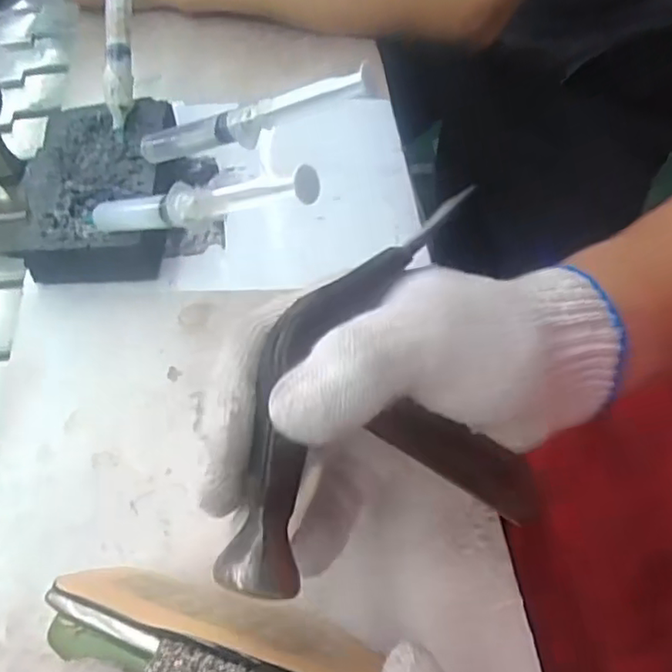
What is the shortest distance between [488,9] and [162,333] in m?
0.356

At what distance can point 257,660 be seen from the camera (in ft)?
0.616

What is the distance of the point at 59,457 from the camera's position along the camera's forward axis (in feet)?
0.997

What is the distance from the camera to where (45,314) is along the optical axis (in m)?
0.352

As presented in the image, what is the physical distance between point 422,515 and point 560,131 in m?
0.565

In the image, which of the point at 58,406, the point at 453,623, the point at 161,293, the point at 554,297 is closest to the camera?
the point at 554,297

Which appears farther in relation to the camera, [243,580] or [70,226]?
[70,226]

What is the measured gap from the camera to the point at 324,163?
390 millimetres

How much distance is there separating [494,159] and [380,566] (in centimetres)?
55.5

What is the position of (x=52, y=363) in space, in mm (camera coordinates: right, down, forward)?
(-160, 15, 332)

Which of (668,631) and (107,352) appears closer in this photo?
(107,352)

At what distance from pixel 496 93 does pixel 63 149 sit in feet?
1.590

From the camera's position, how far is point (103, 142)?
0.384 meters

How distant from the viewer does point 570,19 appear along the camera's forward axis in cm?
65.4

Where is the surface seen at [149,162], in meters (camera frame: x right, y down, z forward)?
(-0.114, -0.106, 0.366)

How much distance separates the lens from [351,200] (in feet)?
1.321

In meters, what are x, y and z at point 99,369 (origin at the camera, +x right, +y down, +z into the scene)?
(-0.133, 0.019, 0.331)

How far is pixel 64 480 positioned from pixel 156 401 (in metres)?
0.061

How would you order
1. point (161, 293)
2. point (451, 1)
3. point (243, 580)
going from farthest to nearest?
point (451, 1) > point (161, 293) > point (243, 580)

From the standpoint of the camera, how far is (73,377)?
327 millimetres

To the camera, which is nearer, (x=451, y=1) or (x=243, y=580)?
(x=243, y=580)

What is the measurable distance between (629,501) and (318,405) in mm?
307

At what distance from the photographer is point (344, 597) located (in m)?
0.270
